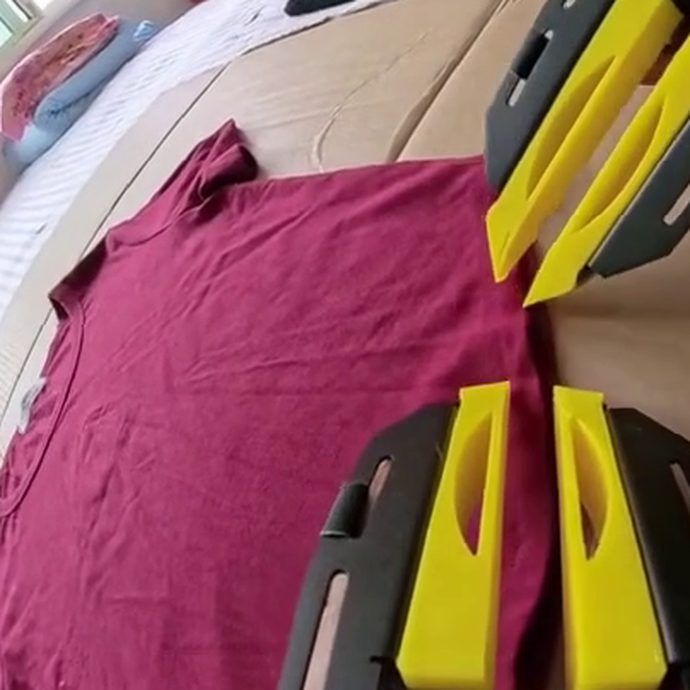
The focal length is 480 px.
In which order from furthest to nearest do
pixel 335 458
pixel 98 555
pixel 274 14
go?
pixel 274 14, pixel 98 555, pixel 335 458

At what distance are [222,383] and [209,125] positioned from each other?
561mm

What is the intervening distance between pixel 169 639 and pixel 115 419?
0.227m

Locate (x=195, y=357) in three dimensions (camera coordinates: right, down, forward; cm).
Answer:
(-13.3, 0.9, 43.1)

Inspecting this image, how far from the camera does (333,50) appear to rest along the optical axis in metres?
0.664

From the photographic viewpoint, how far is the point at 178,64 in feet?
4.683

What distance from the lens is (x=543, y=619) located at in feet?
0.635

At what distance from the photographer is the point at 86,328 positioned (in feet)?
2.035

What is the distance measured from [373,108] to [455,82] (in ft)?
0.309

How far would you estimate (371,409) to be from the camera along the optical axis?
300mm

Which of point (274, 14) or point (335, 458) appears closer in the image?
point (335, 458)

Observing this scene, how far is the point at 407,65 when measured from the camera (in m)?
0.519

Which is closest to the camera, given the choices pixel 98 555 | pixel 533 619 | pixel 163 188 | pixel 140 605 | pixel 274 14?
pixel 533 619

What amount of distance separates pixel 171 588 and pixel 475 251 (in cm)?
32.3

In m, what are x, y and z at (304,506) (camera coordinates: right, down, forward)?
(-0.028, 0.098, 0.295)

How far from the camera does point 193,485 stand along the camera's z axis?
35.8cm

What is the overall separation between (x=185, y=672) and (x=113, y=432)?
0.789 feet

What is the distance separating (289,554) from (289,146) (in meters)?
0.448

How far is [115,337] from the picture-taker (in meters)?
0.550

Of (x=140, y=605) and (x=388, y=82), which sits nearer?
(x=140, y=605)

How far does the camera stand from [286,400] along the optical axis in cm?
34.3

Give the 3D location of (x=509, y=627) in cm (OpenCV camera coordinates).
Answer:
(7.0, 13.5, 19.4)

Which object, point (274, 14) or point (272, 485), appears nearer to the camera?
point (272, 485)
